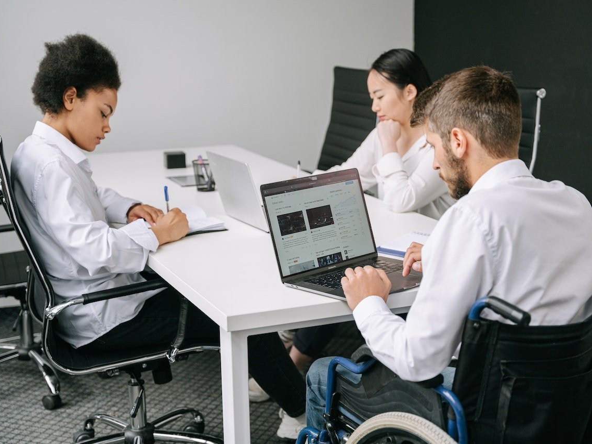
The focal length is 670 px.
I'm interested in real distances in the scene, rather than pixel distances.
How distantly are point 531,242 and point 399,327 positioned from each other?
30 cm

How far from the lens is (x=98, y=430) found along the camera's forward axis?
2374 mm

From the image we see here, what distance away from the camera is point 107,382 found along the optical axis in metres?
2.74

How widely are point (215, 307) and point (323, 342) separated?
1.02m

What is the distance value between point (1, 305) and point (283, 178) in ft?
5.96

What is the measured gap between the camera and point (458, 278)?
1171 mm

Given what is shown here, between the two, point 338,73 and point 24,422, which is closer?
point 24,422

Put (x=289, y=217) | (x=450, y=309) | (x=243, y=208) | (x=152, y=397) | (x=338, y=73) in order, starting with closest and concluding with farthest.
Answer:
(x=450, y=309) < (x=289, y=217) < (x=243, y=208) < (x=152, y=397) < (x=338, y=73)

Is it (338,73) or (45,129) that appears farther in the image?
(338,73)

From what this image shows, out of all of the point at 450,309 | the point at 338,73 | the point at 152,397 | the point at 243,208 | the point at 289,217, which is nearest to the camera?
the point at 450,309

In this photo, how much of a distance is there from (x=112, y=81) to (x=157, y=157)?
1396 millimetres

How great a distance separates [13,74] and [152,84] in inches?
29.3

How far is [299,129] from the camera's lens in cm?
438

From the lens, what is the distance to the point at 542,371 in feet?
3.82

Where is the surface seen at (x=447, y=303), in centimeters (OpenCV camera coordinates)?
(27, 14, 118)

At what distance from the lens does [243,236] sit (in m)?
2.05

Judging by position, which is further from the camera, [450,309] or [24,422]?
[24,422]

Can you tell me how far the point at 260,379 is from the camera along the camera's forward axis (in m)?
2.03

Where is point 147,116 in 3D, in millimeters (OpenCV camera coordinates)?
(-862, -615, 3935)

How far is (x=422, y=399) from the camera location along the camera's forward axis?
1.28 metres

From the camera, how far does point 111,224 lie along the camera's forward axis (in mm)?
2297

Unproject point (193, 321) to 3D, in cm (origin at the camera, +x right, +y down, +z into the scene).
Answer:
(-29, 28, 192)

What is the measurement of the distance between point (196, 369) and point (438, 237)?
186 cm
